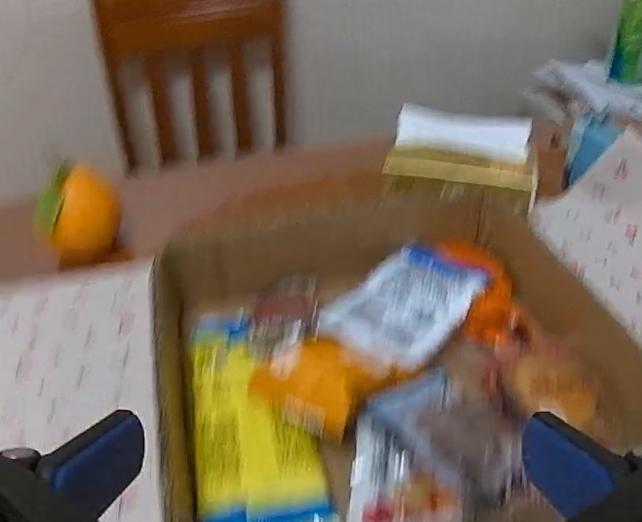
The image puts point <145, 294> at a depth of 0.456 m.
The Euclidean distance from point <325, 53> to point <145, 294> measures 0.939 m.
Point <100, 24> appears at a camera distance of 1.026 m.
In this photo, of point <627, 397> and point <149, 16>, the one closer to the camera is point <627, 397>.
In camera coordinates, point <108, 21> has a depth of 1.027 m.
